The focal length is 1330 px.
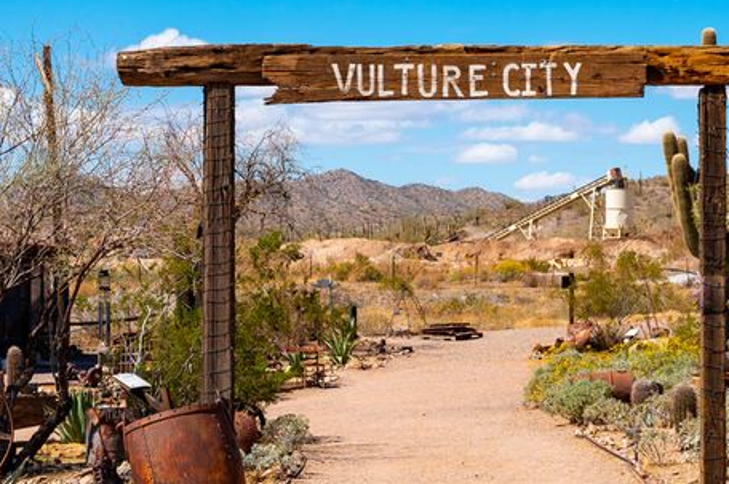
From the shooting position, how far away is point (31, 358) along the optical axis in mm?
14165

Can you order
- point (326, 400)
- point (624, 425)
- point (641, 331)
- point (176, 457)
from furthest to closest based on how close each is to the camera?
point (641, 331), point (326, 400), point (624, 425), point (176, 457)

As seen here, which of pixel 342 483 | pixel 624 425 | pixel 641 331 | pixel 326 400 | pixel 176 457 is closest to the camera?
pixel 176 457

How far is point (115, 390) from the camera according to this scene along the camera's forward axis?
18.3 m

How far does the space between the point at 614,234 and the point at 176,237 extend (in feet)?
140

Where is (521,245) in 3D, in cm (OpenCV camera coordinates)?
(791, 17, 6657)

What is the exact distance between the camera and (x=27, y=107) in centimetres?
2216

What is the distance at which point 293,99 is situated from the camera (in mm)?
10033

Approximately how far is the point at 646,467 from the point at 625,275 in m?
21.1

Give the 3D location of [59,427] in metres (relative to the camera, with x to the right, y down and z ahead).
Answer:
(-3.58, 2.18, 16.14)

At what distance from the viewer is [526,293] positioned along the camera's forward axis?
1860 inches

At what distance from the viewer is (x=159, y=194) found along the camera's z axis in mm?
24038

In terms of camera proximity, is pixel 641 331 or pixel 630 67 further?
pixel 641 331

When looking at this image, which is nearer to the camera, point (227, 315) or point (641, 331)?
point (227, 315)

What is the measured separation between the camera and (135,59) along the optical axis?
391 inches

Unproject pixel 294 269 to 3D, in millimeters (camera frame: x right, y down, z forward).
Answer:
(-2724, 1067, 53116)

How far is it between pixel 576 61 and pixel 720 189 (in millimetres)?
1455

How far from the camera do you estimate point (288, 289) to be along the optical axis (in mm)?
27259

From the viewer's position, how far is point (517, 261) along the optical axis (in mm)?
58402

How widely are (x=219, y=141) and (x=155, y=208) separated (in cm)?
1335

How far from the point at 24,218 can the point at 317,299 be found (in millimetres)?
8955

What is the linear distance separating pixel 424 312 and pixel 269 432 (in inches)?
990

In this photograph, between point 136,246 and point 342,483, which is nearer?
point 342,483
